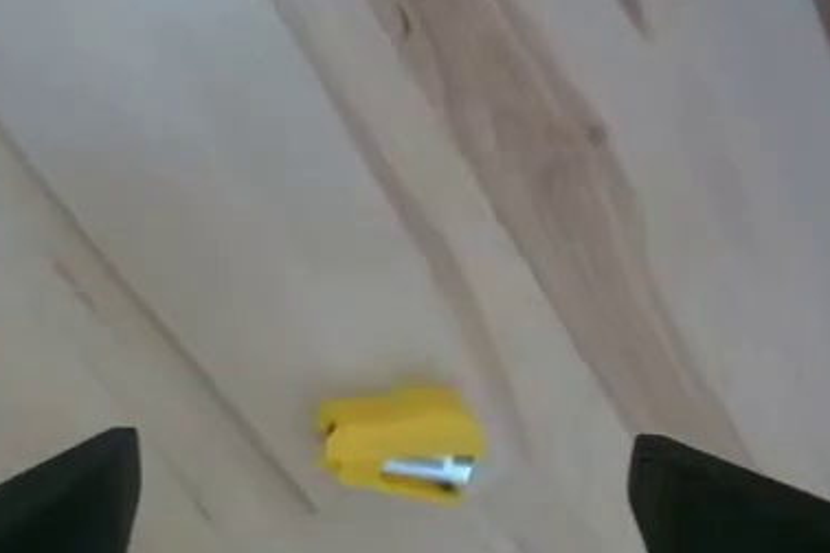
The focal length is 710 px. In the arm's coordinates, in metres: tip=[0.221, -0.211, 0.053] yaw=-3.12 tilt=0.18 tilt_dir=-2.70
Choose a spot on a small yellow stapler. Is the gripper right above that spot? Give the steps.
Small yellow stapler: at (405, 442)
Spot straight below the gripper: (324, 347)
Gap right in the picture ~ 0.017 m
Gap up in the picture ~ -0.020 m
Picture right, in the arm's axes = (cos(yaw), sin(yaw)) = (cos(-3.12), sin(-3.12)) = (-1.000, -0.022)
Picture up, in the arm's axes = (-sin(yaw), cos(yaw)) = (0.022, -1.000)
Move = gap right * picture right + gap up * picture up = 0.017 * (-1.000, -0.022) + (-0.020) * (0.022, -1.000) = (-0.017, 0.020) m
Target = tip + move = (0.221, -0.211) + (-0.017, 0.020) = (0.204, -0.191) m
Length of the move = sqrt((-0.017)**2 + 0.020**2) = 0.026 m
Lined up (within 0.02 m)? 0.026 >= 0.02, so no
